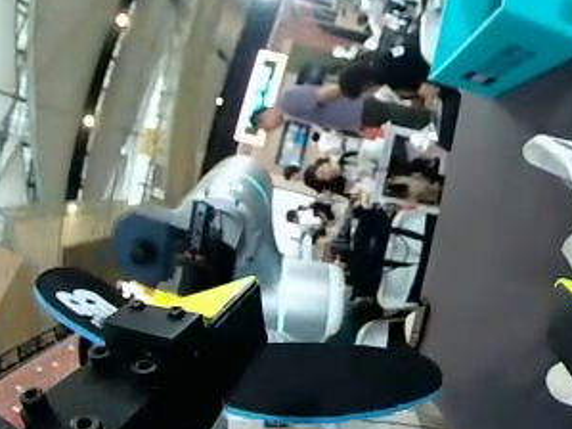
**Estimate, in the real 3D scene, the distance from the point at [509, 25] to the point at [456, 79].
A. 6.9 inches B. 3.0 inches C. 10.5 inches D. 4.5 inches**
C

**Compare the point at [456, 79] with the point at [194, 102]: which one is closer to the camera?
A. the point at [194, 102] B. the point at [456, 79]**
B

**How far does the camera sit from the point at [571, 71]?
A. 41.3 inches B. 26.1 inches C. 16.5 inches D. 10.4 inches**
C

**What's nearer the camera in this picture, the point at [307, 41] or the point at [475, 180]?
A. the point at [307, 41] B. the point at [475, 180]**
B

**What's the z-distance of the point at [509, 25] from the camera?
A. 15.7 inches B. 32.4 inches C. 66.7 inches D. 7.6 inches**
A

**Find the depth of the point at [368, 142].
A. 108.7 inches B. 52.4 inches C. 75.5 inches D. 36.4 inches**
A

